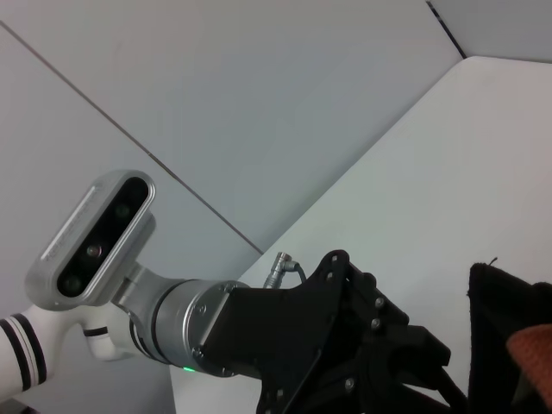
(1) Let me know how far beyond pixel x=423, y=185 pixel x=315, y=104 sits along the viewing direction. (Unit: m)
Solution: 0.110 m
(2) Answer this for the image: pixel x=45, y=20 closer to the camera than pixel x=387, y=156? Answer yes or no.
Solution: Yes
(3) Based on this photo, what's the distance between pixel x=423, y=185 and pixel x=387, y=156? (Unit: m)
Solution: 0.106 m
